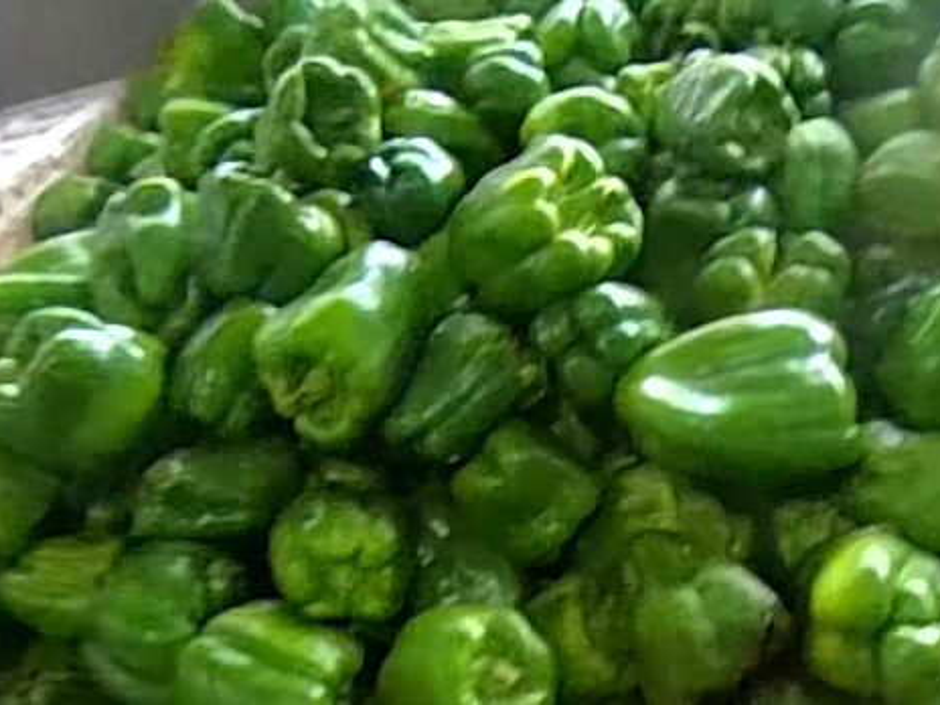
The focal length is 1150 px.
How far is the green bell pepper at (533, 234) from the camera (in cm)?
63.2
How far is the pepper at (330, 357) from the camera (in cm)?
63.2
